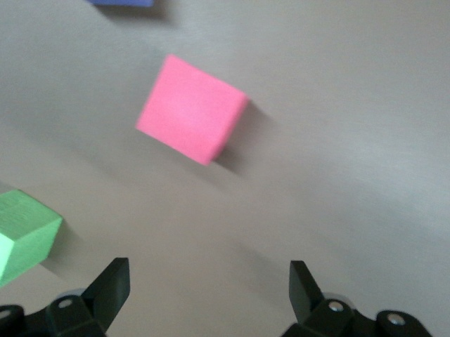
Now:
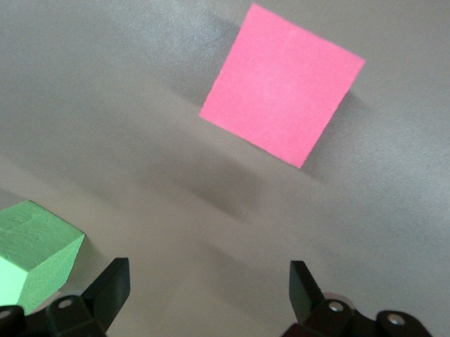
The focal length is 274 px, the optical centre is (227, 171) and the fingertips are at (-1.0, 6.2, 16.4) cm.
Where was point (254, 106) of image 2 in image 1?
[173, 122]
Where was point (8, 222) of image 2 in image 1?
[1, 205]
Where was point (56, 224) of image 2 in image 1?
[39, 208]
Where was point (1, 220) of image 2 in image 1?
out of view
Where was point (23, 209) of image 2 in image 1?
[13, 196]
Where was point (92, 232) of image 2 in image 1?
[68, 215]
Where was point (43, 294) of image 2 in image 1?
[27, 263]
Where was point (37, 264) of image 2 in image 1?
[22, 236]
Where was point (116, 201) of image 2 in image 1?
[86, 191]
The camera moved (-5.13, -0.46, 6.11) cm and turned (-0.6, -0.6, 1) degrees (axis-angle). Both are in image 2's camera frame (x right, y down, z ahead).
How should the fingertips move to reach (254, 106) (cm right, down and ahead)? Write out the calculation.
Match in image 1: (173, 122)
Lens distortion: small
Without the rotation = (173, 122) rotated by (0.6, 0.6, -1) degrees = (175, 120)
Disparity in x = 175 − 254 = -79 px
Pixels from centre = 175 − 227 = -52 px
Depth = (focal length × move right − pixels from centre × move ahead) / disparity = (274 × (-5.13) − (-52) × 6.11) / (-79) = (-1405.62 − (-317.72)) / (-79) = -1087.9 / (-79) = 13.8 cm
Right of the camera = (x − centre x) × depth / focal length = (254 − 227) × 13.8 / 274 = 1.4 cm
Down from the camera = (y − centre y) × depth / focal length = (106 − 171) × 13.8 / 274 = -3.3 cm
From the fingertips = (right, down, depth) − fingertips = (1.4, -3.3, 13.8) − (-1.0, 6.2, 16.4) = (2.4, -9.5, -2.6) cm
Between the fingers? no
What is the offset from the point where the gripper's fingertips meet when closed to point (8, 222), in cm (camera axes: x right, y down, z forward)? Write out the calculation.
Match in image 1: (1, 205)
Lens distortion: small
Without the rotation = (1, 205) rotated by (0.6, 0.6, -1) degrees = (7, 206)
Disparity in y = 206 − 222 = -16 px
Pixels from centre = 206 − 171 = 35 px
Depth = (focal length × move down − pixels from centre × move ahead) / disparity = (274 × (-0.46) − 35 × 6.11) / (-16) = (-126.04 − 213.85) / (-16) = -339.89 / (-16) = 21.2 cm
Right of the camera ≈ -17.1 cm
Down from the camera ≈ 4.0 cm
From the fingertips = (right, down, depth) − fingertips = (-17.1, 4.0, 21.2) − (-1.0, 6.2, 16.4) = (-16.1, -2.2, 4.8) cm
Between the fingers? no
